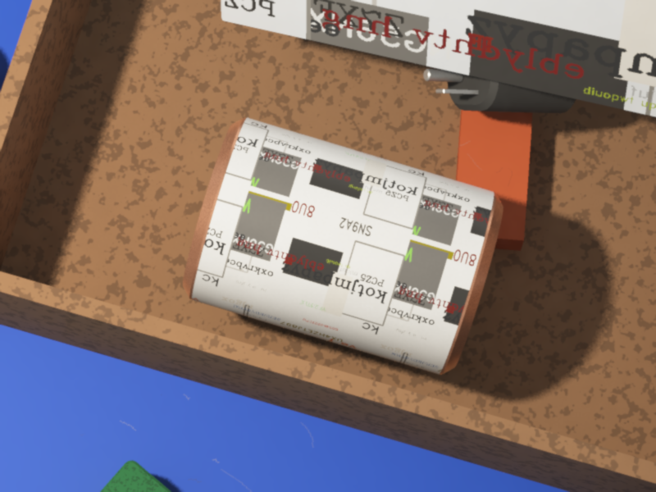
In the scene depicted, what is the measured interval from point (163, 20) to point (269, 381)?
0.578 ft

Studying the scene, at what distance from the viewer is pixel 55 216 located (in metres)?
0.990

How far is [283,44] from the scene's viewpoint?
100.8 cm

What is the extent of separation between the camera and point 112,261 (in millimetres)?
986

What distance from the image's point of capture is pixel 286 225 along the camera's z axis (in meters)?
0.900

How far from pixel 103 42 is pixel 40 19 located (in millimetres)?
76

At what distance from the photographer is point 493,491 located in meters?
0.966

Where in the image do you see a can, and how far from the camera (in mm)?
(343, 246), 900 mm

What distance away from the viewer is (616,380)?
0.973m

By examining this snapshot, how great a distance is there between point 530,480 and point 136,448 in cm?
15.9

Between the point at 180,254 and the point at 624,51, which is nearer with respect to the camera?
the point at 624,51

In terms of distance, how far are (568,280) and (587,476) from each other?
0.319 feet

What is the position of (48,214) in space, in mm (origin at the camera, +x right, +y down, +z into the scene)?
(-115, -13, 991)

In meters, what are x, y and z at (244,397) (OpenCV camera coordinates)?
(-0.034, 0.061, 0.975)

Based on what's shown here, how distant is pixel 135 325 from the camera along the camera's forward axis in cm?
90.6

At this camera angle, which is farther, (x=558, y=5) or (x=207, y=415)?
(x=207, y=415)

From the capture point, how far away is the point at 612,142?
997 mm
